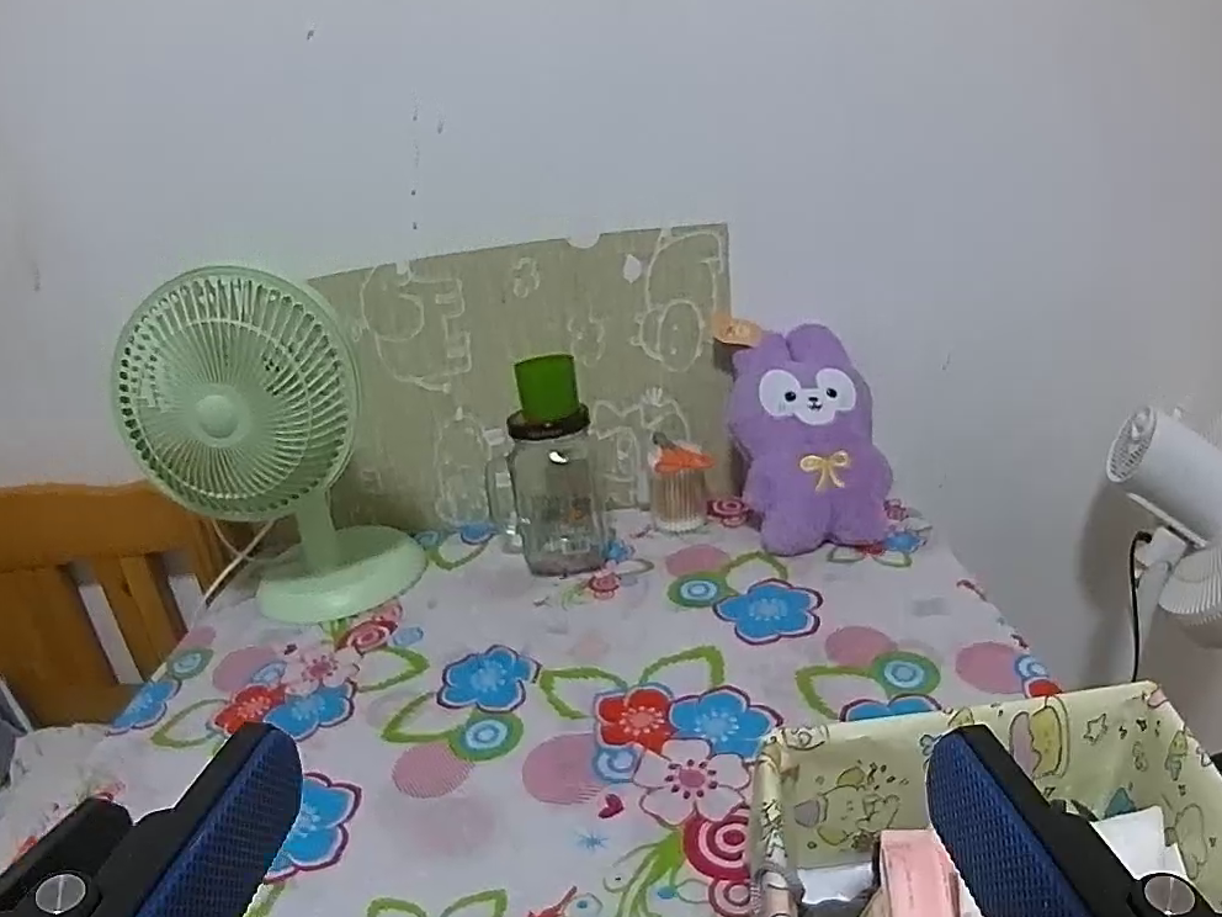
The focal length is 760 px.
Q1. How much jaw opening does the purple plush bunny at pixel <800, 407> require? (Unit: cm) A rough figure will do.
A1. 12 cm.

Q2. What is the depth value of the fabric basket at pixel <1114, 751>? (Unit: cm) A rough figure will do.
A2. 29 cm.

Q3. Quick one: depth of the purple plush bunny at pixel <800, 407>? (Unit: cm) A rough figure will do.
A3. 66 cm.

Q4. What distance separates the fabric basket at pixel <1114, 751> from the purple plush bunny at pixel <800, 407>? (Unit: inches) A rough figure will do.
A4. 17 in.

